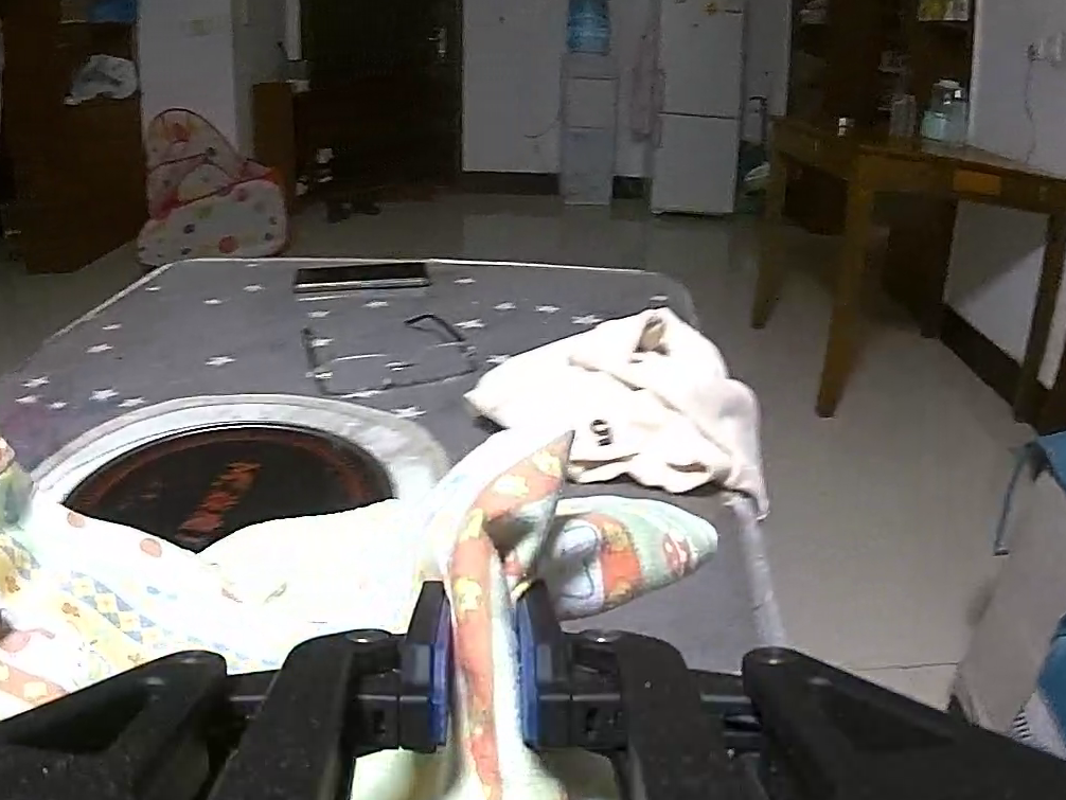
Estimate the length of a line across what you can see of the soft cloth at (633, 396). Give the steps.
True size ≈ 22.1 cm
Edges: (492, 369), (758, 421)
Size in the image = √((758 − 492)² + (421 − 369)²) = 271 px
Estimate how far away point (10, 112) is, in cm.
322.6
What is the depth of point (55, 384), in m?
0.686
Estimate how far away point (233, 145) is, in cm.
400.4
